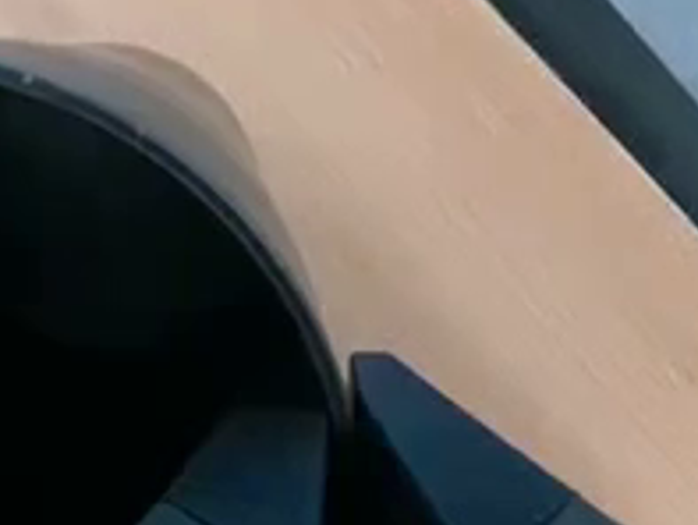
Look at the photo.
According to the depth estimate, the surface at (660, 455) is 248 millimeters from the camera.
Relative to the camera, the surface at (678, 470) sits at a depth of 248 millimeters.
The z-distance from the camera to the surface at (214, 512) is 73 millimeters.
